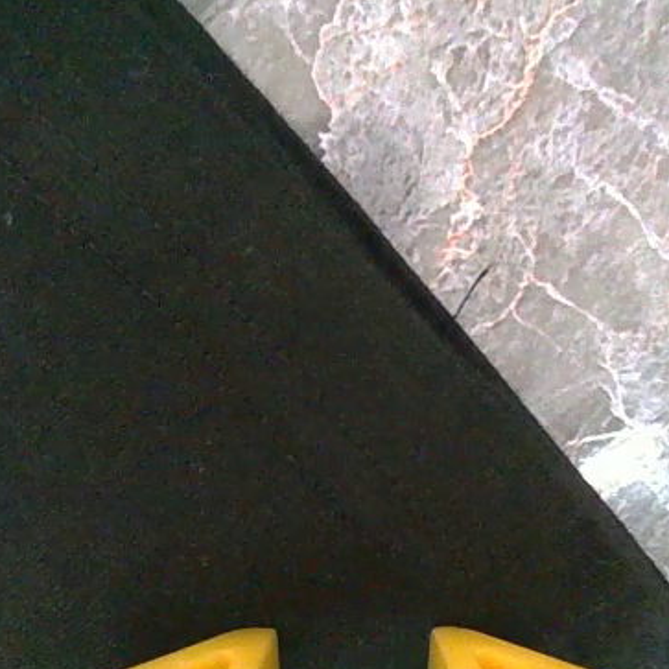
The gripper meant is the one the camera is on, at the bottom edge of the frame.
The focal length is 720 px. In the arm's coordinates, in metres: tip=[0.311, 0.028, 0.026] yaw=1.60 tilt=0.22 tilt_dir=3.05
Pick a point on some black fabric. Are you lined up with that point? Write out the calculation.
Black fabric: at (115, 400)
Spot straight below the gripper: (354, 620)
Error right in the picture ≈ -0.031 m
Error up in the picture ≈ 0.032 m
Picture right, in the arm's axes = (cos(yaw), sin(yaw)) = (cos(1.60), sin(1.60)) = (-0.029, 1.000)
Picture up, in the arm's axes = (-sin(yaw), cos(yaw)) = (-1.000, -0.029)
Move = error right × picture right + error up × picture up = -0.031 × (-0.029, 1.000) + 0.032 × (-1.000, -0.029) = (-0.031, -0.032) m
Target = tip + move = (0.311, 0.028) + (-0.031, -0.032) = (0.280, -0.004) m
Distance to move = √((-0.031)² + (-0.032)²) = 0.045 m
Lined up (within 0.02 m)? 0.045 ≥ 0.02, so no
